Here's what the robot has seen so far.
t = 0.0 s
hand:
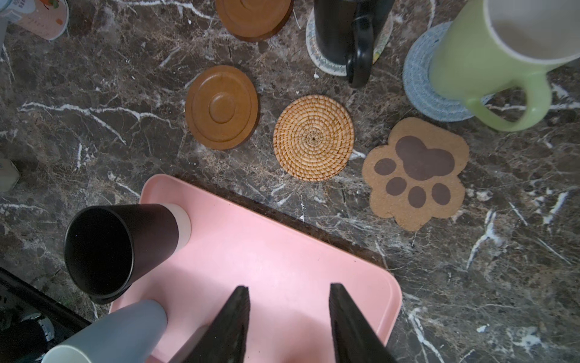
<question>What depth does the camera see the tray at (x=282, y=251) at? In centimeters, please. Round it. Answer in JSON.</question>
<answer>{"value_cm": 28}</answer>
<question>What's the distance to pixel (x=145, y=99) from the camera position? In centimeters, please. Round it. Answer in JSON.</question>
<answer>{"value_cm": 32}</answer>
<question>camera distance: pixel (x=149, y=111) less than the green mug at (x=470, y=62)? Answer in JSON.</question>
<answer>{"value": false}</answer>
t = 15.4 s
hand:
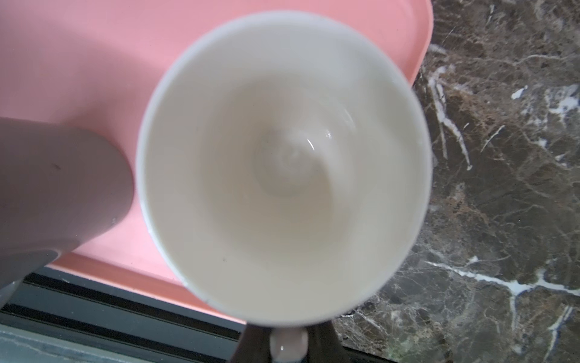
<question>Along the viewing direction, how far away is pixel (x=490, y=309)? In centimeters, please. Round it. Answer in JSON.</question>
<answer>{"value_cm": 20}</answer>
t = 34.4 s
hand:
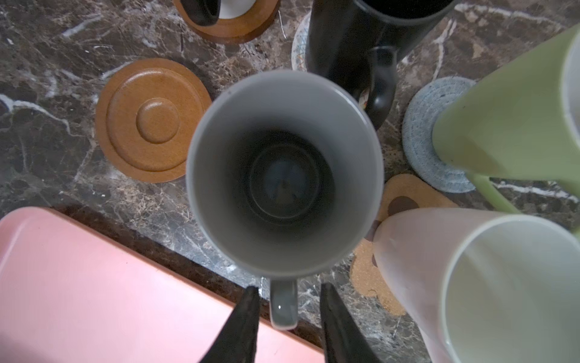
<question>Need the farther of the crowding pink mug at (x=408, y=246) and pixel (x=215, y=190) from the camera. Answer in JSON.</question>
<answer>{"value": "crowding pink mug at (x=408, y=246)"}</answer>
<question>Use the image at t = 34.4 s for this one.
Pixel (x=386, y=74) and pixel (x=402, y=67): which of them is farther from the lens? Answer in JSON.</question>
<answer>{"value": "pixel (x=402, y=67)"}</answer>
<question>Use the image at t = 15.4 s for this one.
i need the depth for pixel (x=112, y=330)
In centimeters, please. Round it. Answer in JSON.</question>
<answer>{"value_cm": 17}</answer>
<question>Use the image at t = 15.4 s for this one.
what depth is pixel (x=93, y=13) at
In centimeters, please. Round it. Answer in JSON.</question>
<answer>{"value_cm": 14}</answer>
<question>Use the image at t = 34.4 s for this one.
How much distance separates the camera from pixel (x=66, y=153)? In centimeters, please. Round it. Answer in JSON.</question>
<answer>{"value_cm": 20}</answer>
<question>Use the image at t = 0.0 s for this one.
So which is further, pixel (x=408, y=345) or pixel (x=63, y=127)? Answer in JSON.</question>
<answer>{"value": "pixel (x=63, y=127)"}</answer>
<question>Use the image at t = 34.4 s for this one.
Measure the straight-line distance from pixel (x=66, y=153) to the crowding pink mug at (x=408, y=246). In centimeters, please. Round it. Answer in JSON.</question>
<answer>{"value_cm": 31}</answer>
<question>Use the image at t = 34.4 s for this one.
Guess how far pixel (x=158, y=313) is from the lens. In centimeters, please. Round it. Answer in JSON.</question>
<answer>{"value_cm": 19}</answer>
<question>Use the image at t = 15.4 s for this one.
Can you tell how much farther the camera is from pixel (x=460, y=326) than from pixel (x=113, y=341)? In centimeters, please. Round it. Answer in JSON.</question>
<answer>{"value_cm": 3}</answer>
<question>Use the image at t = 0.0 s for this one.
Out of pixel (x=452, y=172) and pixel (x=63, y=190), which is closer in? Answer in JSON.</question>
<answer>{"value": "pixel (x=452, y=172)"}</answer>
